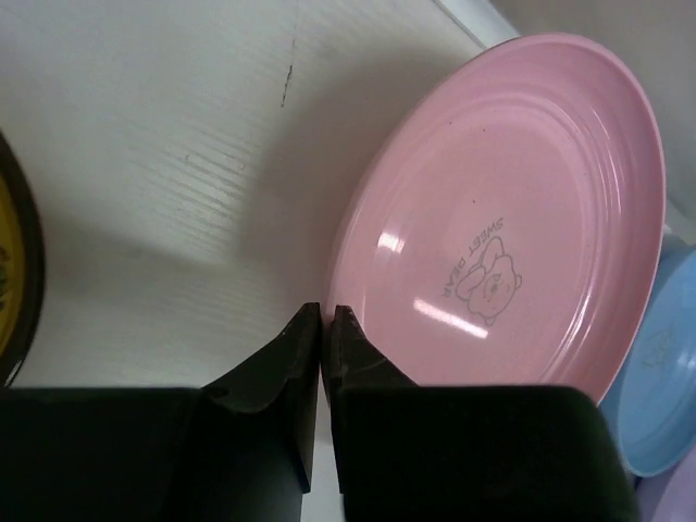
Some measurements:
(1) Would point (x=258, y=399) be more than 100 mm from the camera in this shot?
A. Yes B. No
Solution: B
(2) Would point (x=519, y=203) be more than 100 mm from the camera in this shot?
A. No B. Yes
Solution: B
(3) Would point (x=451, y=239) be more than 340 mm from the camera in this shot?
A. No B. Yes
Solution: A
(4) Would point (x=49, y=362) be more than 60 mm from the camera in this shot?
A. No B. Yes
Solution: B
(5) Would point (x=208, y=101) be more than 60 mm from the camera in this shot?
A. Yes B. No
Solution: A
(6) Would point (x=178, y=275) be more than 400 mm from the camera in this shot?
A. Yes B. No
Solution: B
